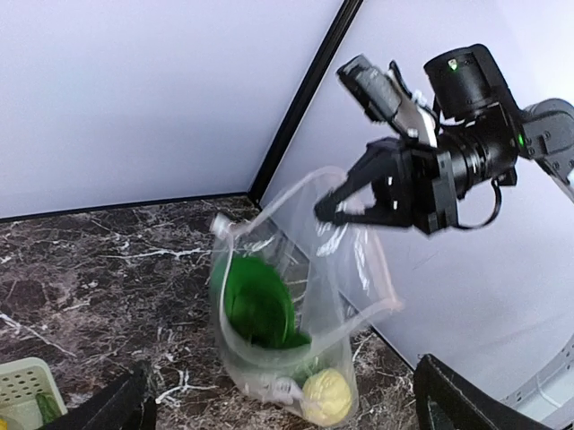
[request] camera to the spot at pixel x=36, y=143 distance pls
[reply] 39.1 centimeters
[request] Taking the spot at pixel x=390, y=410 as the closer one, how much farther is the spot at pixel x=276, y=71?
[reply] 19.9 centimeters
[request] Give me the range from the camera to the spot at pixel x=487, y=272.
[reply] 49.9 centimeters
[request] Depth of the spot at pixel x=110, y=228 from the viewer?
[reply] 51.2 centimeters
